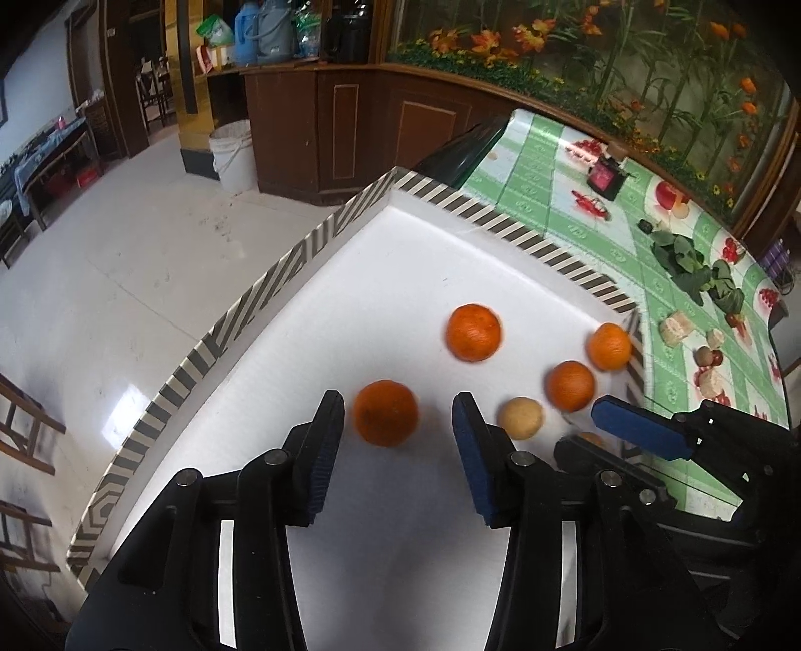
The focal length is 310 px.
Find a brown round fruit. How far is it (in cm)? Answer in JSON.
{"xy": [385, 407], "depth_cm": 12.8}
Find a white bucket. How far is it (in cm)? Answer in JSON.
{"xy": [229, 143], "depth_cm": 123.2}
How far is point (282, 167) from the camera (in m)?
1.317
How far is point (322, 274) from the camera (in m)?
0.188
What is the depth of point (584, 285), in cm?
20.2
